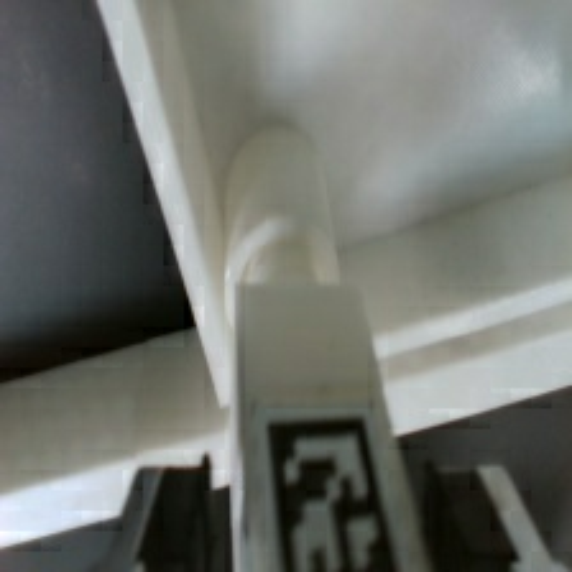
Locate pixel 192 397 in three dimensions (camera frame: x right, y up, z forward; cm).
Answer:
(-3.6, -2.4, 15.0)

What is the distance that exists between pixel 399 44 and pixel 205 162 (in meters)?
0.059

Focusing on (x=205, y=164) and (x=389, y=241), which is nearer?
(x=205, y=164)

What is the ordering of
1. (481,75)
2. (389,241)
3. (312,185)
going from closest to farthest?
(312,185) → (481,75) → (389,241)

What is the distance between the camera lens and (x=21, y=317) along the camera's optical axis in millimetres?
152

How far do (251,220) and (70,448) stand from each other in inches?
3.88

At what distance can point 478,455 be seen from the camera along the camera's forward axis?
0.222 m

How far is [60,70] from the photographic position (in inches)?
4.53

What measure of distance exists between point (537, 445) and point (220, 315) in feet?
0.659

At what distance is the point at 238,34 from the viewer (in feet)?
0.364

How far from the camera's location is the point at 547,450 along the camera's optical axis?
228 mm

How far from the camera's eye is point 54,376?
163 mm

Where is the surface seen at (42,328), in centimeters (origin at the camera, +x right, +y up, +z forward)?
(-9.5, -1.0, 15.5)

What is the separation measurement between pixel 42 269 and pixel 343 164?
0.108 metres

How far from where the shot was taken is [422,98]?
124 mm

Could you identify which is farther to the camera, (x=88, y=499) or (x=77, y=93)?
(x=88, y=499)

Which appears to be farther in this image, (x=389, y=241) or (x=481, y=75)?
(x=389, y=241)

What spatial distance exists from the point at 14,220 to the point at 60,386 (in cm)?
4.3

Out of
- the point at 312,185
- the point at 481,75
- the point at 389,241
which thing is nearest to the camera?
the point at 312,185

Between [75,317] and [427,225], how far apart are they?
13.2 centimetres

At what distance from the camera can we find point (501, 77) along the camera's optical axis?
0.124 m

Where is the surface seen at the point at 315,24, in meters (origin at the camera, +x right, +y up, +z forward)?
(0.007, 0.040, 0.112)

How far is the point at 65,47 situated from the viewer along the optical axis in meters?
0.112
